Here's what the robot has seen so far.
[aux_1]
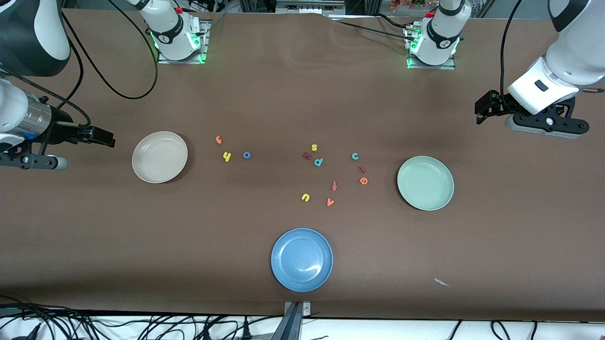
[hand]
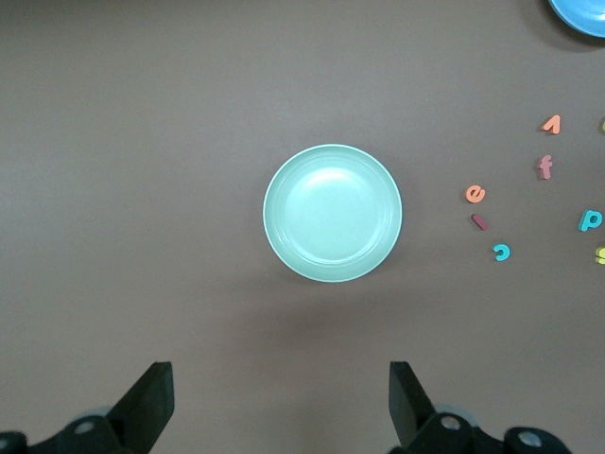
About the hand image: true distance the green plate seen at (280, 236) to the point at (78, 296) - 0.344 metres
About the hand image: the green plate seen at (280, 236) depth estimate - 0.539 metres
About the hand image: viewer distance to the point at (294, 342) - 0.576 metres
